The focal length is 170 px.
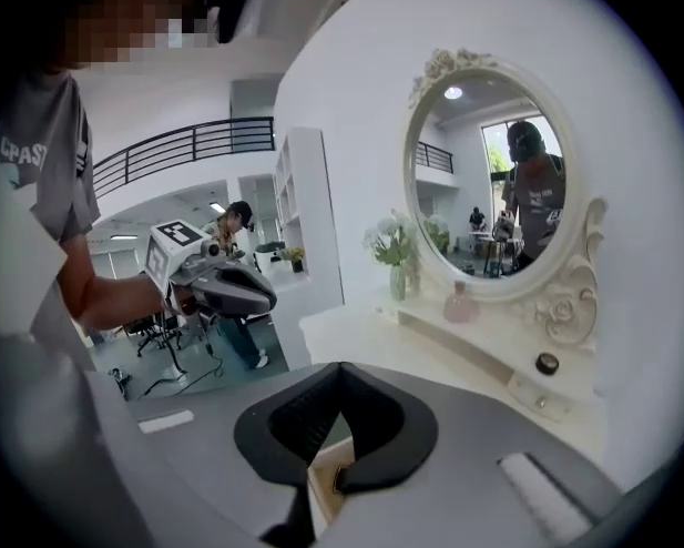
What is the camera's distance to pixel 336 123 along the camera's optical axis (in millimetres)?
863

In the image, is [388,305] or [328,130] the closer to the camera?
[388,305]

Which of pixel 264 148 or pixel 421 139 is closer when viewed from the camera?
pixel 421 139

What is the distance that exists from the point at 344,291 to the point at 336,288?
8.8 cm

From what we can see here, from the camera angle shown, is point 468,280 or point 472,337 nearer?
point 472,337

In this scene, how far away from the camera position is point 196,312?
0.196 meters

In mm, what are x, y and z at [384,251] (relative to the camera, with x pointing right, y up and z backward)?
(137, 74, -539)

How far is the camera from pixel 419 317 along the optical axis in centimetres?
45.9

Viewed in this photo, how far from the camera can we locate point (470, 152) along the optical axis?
368 mm

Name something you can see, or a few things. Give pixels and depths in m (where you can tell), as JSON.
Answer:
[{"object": "small black jar", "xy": [548, 365]}, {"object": "pink bottle", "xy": [459, 304], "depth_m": 0.400}, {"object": "drawer", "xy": [322, 473]}]

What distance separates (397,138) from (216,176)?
10.448 ft

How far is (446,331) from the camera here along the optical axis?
0.383 metres

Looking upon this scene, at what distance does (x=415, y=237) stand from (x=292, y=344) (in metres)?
1.197

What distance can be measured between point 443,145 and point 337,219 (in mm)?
853

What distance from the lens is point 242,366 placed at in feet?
4.774

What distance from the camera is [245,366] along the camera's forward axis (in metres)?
1.383

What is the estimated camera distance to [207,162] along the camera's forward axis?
7.167 ft

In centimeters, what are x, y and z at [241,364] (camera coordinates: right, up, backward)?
(-99.0, -88.0, -138.0)
